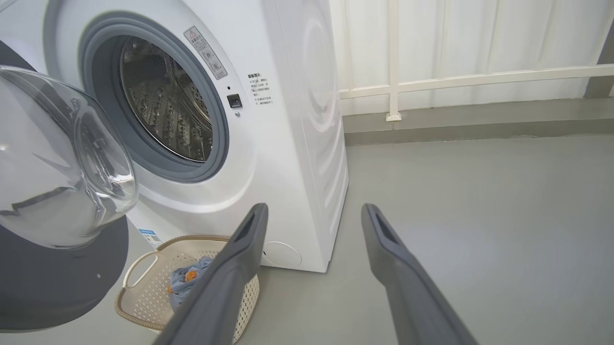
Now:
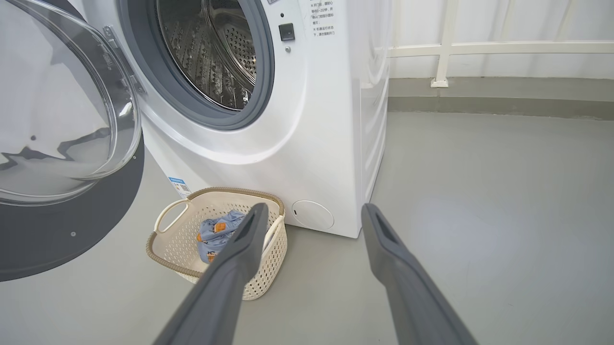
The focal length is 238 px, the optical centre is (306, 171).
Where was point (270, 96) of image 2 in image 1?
[227, 150]
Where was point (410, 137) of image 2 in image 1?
[372, 168]
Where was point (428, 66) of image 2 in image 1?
[383, 102]
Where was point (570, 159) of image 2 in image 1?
[512, 177]
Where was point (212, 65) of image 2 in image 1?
[179, 119]
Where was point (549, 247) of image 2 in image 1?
[497, 262]
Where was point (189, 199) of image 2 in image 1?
[158, 250]
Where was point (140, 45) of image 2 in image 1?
[107, 111]
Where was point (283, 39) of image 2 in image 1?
[232, 106]
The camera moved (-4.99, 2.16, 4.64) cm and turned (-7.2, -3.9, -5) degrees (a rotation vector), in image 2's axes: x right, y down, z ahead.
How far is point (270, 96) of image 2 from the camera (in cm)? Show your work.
Match in image 1: (227, 150)
Lens distortion: small
Without the rotation = (227, 150) rotated by (7.2, 3.9, 5) degrees = (247, 114)
Disparity in x = 247 - 270 = -23 px
Pixels from centre = 247 - 306 = -59 px
Depth = (focal length * move right - pixels from centre * move ahead) / disparity = (238 * (-4.99) - (-59) * 4.64) / (-23) = (-1187.62 - (-273.76)) / (-23) = -913.86 / (-23) = 39.7 cm
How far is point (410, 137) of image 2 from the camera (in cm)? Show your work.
Match in image 1: (372, 168)
Lens distortion: small
Without the rotation = (372, 168) rotated by (7.2, 3.9, 5) degrees = (392, 144)
Disparity in x = 392 - 410 = -18 px
Pixels from centre = 392 - 306 = 86 px
Depth = (focal length * move right - pixels from centre * move ahead) / disparity = (238 * (-4.99) - 86 * 4.64) / (-18) = (-1187.62 - 399.04) / (-18) = -1586.66 / (-18) = 88.1 cm
